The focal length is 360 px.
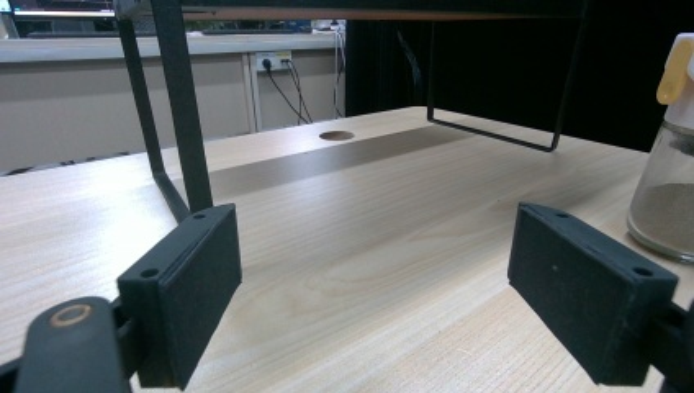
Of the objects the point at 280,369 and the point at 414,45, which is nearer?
the point at 280,369

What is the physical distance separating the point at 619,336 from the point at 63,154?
1.471 meters

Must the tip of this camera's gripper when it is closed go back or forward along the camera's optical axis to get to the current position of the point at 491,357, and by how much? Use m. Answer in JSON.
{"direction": "forward", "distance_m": 0.050}

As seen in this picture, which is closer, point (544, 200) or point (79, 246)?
point (79, 246)

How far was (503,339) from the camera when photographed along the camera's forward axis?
17.4 centimetres

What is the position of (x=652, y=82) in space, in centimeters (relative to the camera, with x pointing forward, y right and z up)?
(77.2, 66.7, 25.1)

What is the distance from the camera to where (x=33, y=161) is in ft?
3.652

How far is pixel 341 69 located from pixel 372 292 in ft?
5.244

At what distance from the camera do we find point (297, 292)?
0.675 feet

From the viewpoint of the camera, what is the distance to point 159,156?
1.208ft

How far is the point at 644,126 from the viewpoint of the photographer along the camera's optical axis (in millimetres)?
799

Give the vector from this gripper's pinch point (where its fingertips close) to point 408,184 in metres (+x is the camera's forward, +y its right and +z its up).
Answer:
(0.241, 0.051, 0.021)

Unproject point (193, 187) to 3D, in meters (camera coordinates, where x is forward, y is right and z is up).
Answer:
(0.194, -0.084, 0.005)

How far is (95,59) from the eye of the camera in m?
1.120

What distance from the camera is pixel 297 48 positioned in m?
1.468

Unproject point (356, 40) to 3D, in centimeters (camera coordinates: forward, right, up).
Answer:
(155.9, 3.8, 69.1)

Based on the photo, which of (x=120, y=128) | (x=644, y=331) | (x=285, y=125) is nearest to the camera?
(x=644, y=331)

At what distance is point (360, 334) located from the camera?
0.177 m

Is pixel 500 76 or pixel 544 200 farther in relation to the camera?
pixel 500 76

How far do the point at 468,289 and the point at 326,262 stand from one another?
0.089 m

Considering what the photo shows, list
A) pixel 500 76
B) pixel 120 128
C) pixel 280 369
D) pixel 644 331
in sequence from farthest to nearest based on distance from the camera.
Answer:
pixel 120 128 → pixel 500 76 → pixel 280 369 → pixel 644 331

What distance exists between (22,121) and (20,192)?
1.021 m

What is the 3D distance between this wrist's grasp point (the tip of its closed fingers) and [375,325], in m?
0.090

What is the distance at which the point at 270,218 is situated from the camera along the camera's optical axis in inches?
11.40

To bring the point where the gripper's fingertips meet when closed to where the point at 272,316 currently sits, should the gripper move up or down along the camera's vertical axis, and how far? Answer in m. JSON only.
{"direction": "down", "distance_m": 0.056}

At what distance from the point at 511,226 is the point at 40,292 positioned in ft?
1.037

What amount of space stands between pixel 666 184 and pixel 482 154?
22.5cm
